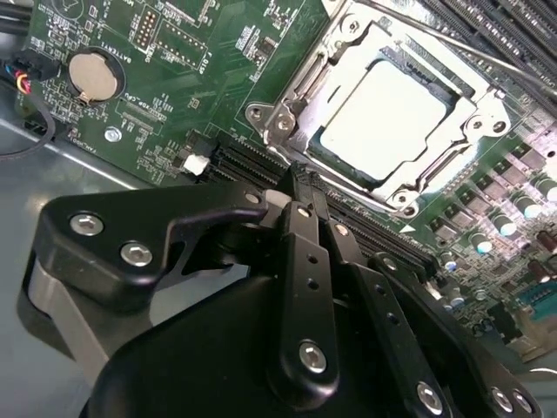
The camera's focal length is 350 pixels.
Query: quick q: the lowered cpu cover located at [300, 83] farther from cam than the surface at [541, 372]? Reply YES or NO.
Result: NO
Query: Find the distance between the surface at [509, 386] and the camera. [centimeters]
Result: About 8.2 cm
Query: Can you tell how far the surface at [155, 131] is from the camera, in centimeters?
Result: About 16.2 cm
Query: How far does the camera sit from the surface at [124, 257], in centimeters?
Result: About 6.8 cm
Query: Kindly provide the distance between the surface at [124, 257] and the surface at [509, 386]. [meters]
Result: About 0.094 m
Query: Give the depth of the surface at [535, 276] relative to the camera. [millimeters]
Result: About 193 mm
